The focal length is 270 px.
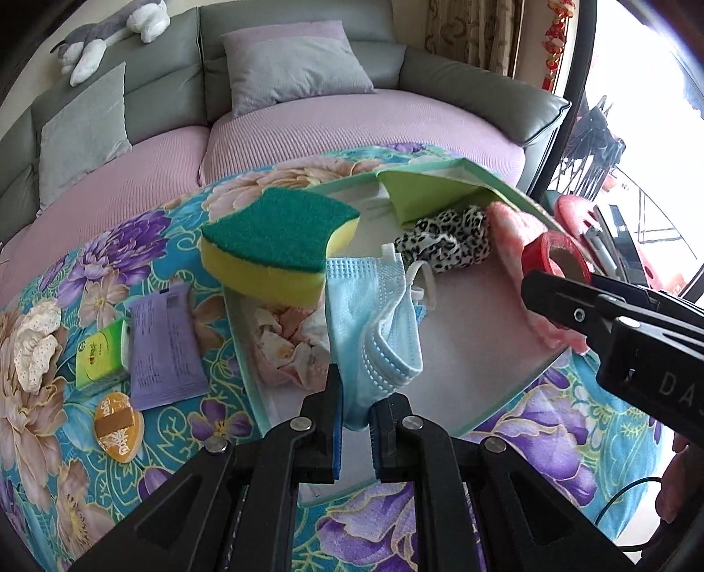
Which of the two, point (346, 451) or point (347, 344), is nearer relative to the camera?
point (347, 344)

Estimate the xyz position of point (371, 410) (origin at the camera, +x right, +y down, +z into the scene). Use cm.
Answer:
(0.7, 3.9, 9.3)

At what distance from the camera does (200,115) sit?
0.622 m

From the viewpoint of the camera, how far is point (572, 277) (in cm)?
12.2

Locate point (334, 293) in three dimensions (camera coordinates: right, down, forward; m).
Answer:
(-0.008, -0.004, 0.125)

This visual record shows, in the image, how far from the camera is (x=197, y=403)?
0.496ft

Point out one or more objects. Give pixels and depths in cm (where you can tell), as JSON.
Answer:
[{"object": "tray", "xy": [247, 351], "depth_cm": 15.5}, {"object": "sofa", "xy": [439, 75]}]

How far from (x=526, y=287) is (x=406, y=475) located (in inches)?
3.73

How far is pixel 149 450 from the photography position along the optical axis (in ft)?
0.417

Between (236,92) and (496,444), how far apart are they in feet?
2.651

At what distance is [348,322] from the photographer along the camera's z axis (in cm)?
11.4

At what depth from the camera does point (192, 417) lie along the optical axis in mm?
145

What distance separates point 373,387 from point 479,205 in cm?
16.8

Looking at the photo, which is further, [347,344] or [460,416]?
[460,416]

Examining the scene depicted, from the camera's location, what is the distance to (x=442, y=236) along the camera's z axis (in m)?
0.166

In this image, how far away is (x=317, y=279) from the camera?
13.0 cm

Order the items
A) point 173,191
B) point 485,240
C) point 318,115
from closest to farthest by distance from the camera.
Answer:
point 485,240
point 173,191
point 318,115

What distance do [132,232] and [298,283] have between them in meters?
0.292
